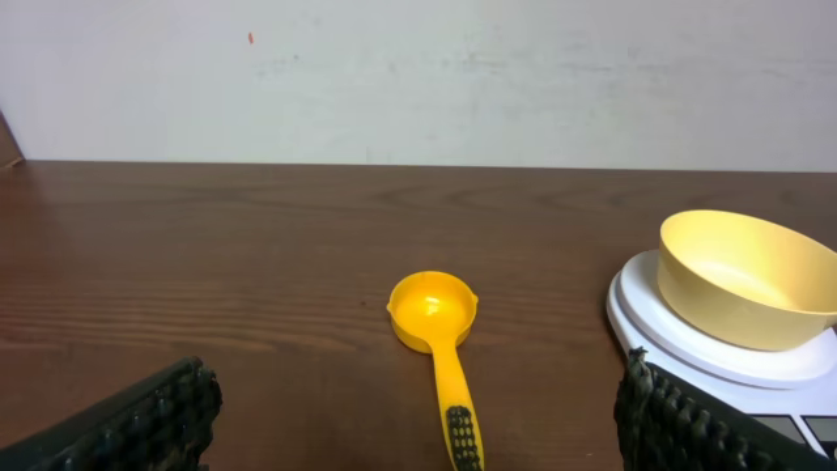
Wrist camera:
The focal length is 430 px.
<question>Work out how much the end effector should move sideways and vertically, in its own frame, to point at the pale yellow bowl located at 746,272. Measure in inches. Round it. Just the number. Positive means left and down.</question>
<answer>-10, 4</answer>
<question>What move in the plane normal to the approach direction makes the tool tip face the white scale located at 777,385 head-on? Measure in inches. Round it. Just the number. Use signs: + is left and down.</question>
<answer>-9, 5</answer>
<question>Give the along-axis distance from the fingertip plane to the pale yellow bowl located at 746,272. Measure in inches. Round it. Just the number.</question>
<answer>8</answer>
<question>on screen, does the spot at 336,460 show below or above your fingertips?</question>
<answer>below</answer>
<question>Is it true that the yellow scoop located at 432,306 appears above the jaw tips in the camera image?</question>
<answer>yes</answer>
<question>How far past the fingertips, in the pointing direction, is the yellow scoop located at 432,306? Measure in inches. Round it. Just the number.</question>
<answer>9</answer>
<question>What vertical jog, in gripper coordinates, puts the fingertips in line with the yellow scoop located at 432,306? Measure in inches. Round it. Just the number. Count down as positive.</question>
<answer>5</answer>
